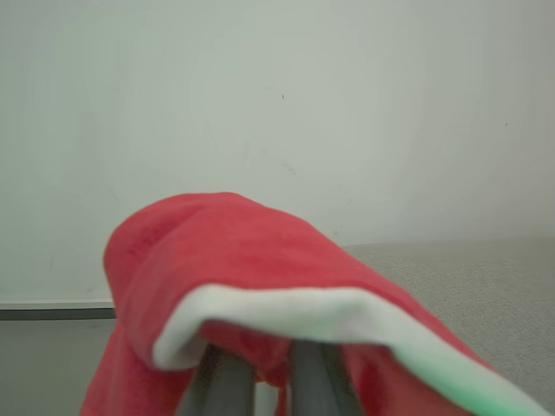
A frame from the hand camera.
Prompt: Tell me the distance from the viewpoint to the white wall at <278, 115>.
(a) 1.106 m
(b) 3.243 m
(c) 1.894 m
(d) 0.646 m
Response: (d) 0.646 m

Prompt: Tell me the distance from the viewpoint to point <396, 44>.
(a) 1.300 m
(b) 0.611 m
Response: (b) 0.611 m

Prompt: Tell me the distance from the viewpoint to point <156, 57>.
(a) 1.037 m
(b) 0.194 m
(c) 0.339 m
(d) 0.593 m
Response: (d) 0.593 m

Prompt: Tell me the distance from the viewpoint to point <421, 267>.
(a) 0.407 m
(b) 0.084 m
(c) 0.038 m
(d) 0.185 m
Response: (a) 0.407 m

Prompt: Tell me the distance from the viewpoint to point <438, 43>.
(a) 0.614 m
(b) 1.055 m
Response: (a) 0.614 m

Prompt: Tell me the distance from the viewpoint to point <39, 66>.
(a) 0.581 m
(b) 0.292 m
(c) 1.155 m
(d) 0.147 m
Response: (a) 0.581 m

